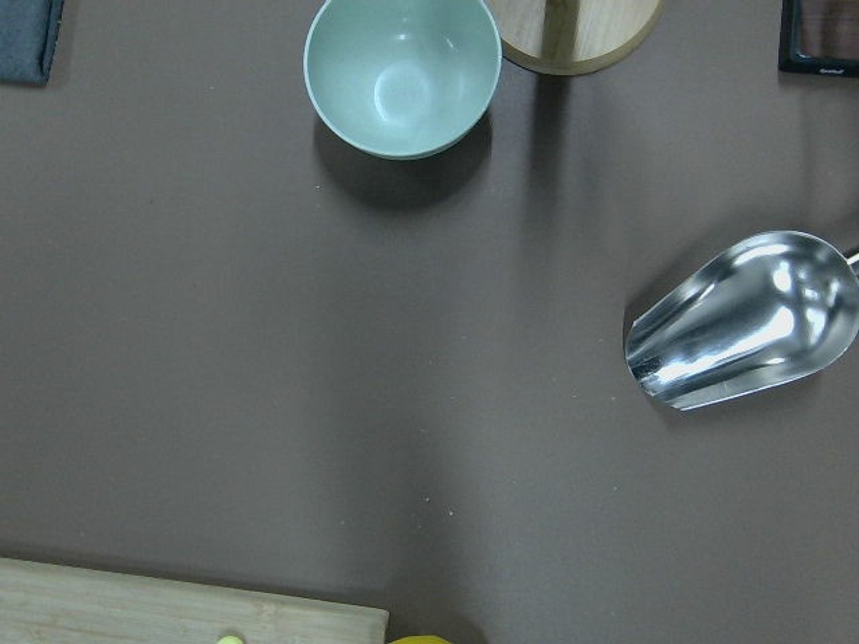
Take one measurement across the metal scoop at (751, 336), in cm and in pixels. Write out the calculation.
Actual span ~ 9.4 cm
Opposite edges: (723, 251), (768, 387)
Span in pixels = sqrt((768 - 723)**2 + (387 - 251)**2) = 143 px
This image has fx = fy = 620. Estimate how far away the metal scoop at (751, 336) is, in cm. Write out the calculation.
Depth = focal length * actual span / span in pixels = 620 * 9.4 / 143 = 40.8 cm
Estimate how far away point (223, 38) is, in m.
0.489
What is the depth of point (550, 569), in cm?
44.1
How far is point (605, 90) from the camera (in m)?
0.463
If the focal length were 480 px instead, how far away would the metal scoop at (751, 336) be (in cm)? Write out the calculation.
Depth = focal length * actual span / span in pixels = 480 * 9.4 / 143 = 31.6 cm
